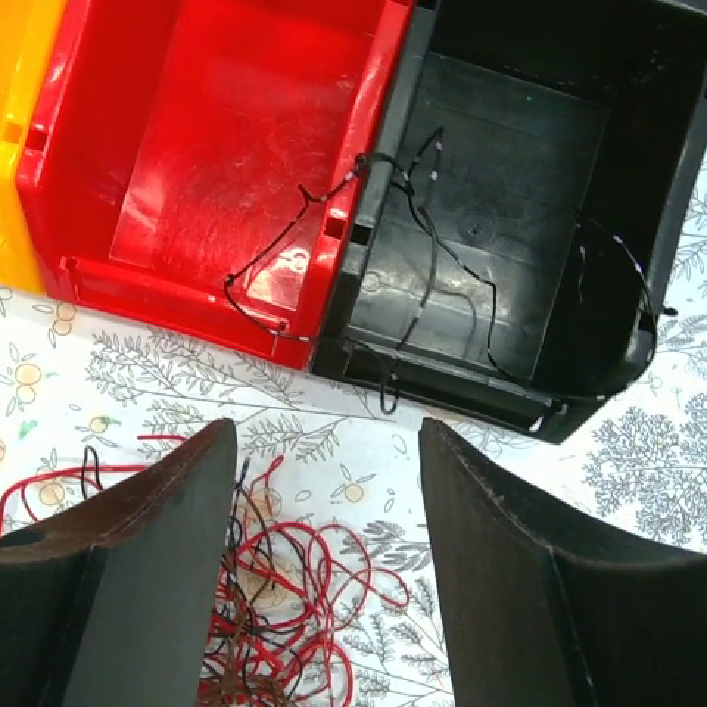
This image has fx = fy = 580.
Query: Does the end effector need a leftward or rightward shift to align with the black plastic bin at column 523, row 148?
Result: right
Query: how far to the red plastic bin at column 201, row 133 from the fingertips
Measure in centimetres. Round it.
Result: 20
Query: Along the line the hand is pointing, how far ahead of the fingertips does the black plastic bin at column 523, row 148 lie (centimetres)? Round it.
Result: 18
